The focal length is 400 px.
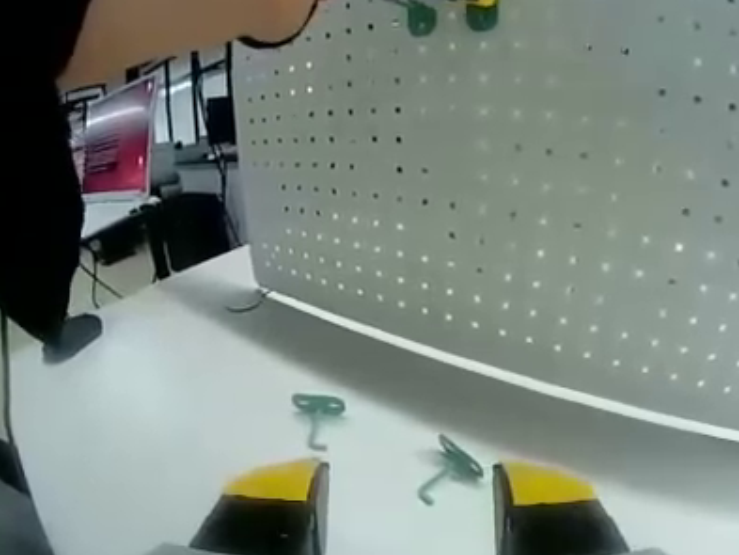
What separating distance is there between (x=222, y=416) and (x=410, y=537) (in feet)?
0.629

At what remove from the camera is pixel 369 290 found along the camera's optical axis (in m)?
0.404

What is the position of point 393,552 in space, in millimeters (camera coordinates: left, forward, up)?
(-11, 197, -165)

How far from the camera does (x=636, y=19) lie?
0.172 m

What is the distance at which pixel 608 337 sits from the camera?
0.871 ft

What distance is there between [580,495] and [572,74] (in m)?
0.251

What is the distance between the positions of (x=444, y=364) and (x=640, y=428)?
19.3 cm

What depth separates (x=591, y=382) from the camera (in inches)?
11.28

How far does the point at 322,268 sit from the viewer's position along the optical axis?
43.8cm

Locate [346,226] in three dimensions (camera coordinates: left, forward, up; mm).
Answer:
(23, 393, 50)

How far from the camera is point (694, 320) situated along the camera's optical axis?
0.216m

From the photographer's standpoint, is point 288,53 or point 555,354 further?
point 288,53

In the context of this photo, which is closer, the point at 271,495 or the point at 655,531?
the point at 271,495

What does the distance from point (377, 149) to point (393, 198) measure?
4.6cm

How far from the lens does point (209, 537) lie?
0.222ft

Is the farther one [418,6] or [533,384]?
[533,384]

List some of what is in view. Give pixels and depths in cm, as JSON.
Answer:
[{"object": "mounted hook", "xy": [424, 14], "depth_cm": 26.2}, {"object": "white table", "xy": [119, 399], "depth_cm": 33.1}]

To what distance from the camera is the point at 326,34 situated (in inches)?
12.80
